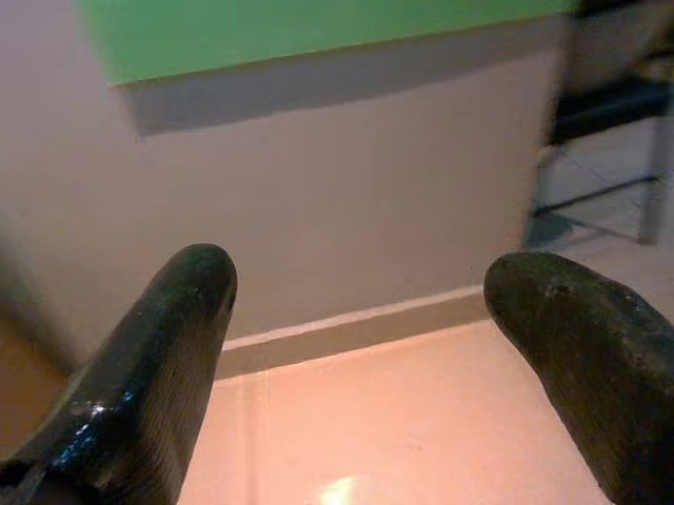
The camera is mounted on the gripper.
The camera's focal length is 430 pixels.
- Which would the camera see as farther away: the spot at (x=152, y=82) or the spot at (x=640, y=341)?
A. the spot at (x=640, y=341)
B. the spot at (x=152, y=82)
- B
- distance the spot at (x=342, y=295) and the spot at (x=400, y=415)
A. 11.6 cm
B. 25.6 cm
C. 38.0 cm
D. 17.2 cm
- B
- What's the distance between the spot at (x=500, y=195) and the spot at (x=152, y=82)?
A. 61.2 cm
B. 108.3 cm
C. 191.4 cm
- A
